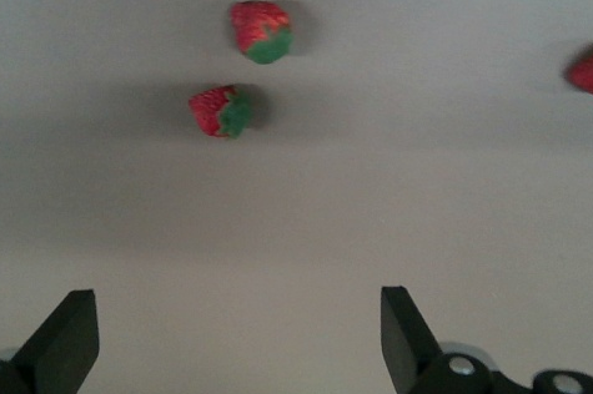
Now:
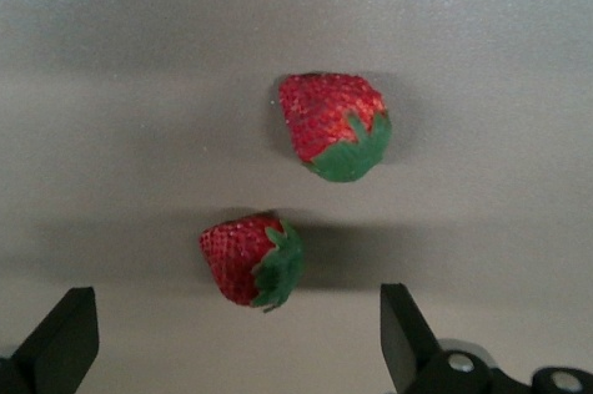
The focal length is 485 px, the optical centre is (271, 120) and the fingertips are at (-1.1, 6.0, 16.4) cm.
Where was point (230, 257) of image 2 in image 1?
[205, 109]
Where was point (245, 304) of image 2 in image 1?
[213, 135]
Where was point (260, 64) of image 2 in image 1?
out of view
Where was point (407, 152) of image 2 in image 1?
[308, 49]
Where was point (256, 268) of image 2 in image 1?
[219, 114]
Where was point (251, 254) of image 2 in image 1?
[216, 106]
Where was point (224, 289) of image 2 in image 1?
[202, 127]
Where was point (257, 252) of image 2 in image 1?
[219, 105]
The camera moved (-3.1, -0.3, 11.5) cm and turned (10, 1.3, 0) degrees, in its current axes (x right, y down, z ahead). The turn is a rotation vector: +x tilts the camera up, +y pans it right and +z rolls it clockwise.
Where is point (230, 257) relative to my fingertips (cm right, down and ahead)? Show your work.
Same point in image 1: (205, 109)
Lens distortion: small
Without the rotation = (205, 109) rotated by (-10, -1.3, 0) degrees = (193, 194)
Disparity in y = 194 − 257 = -63 px
Pixels from centre = 194 − 120 = 74 px
Depth = (focal length × move down − pixels from centre × move ahead) ÷ disparity = (485 × (-0.3) − 74 × 11.5) ÷ (-63) = (-145.5 − 851) ÷ (-63) = -996.5 ÷ (-63) = 15.8 cm
Right of the camera = (x − centre x) × depth ÷ focal length = (230 − 271) × 15.8 ÷ 485 = -1.3 cm
Down from the camera = (y − centre y) × depth ÷ focal length = (257 − 120) × 15.8 ÷ 485 = 4.5 cm
From the fingertips = (right, down, depth) − fingertips = (-1.3, 4.5, 15.8) − (-1.1, 6.0, 16.4) = (-0.2, -1.5, -0.6) cm
Would closing now pinch that exact spot? maybe
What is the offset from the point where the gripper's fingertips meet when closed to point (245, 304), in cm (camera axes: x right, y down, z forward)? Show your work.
Same point in image 1: (213, 135)
Lens distortion: small
Without the rotation = (213, 135) rotated by (-10, -1.3, 0) degrees = (200, 221)
Disparity in y = 221 − 304 = -83 px
Pixels from centre = 221 − 120 = 101 px
Depth = (focal length × move down − pixels from centre × move ahead) ÷ disparity = (485 × (-0.3) − 101 × 11.5) ÷ (-83) = (-145.5 − 1161.5) ÷ (-83) = -1307 ÷ (-83) = 15.7 cm
Right of the camera = (x − centre x) × depth ÷ focal length = (245 − 271) × 15.7 ÷ 485 = -0.8 cm
Down from the camera = (y − centre y) × depth ÷ focal length = (304 − 120) × 15.7 ÷ 485 = 6.0 cm
From the fingertips = (right, down, depth) − fingertips = (-0.8, 6.0, 15.7) − (-1.1, 6.0, 16.4) = (0.3, 0.0, -0.7) cm
Would closing now pinch that exact spot? yes
